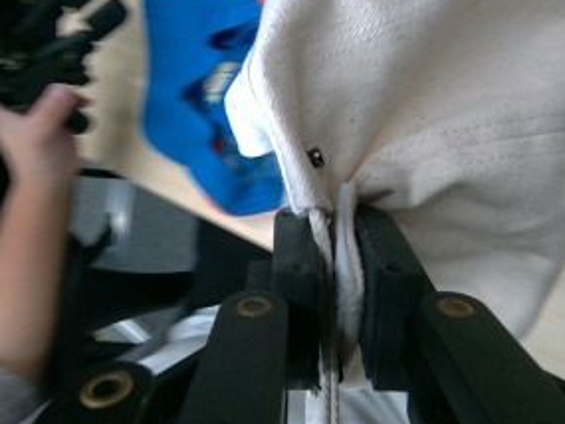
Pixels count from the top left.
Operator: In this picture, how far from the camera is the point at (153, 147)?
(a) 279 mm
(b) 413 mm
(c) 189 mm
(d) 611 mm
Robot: b
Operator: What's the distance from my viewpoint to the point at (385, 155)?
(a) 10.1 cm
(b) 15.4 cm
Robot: a
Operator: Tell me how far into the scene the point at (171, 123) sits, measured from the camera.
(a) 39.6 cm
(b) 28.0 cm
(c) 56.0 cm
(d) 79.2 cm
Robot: a
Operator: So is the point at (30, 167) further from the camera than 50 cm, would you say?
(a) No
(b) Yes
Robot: a
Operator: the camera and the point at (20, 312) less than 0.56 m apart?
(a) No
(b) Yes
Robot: b
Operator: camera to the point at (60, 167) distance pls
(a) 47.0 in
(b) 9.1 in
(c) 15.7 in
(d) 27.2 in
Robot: c
